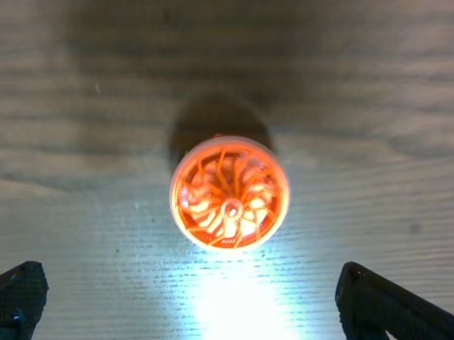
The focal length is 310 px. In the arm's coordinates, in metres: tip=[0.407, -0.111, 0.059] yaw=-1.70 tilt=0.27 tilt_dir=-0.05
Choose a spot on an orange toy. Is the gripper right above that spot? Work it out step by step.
Orange toy: at (231, 195)
Going straight down, the gripper lands at: (186, 230)
Error right in the image: about 0.019 m
Error up in the image: about 0.017 m
Image right, in the arm's axes = (cos(yaw), sin(yaw)) = (cos(-1.70), sin(-1.70)) = (-0.129, -0.992)
Image up, in the arm's axes = (-sin(yaw), cos(yaw)) = (0.992, -0.129)
Move = error right * image right + error up * image up = 0.019 * (-0.129, -0.992) + 0.017 * (0.992, -0.129) = (0.014, -0.021) m
Target = tip + move = (0.407, -0.111) + (0.014, -0.021) = (0.421, -0.132) m
Length of the move = sqrt(0.014^2 + (-0.021)^2) = 0.025 m
Lined up (within 0.02 m)? 0.025 >= 0.02, so no
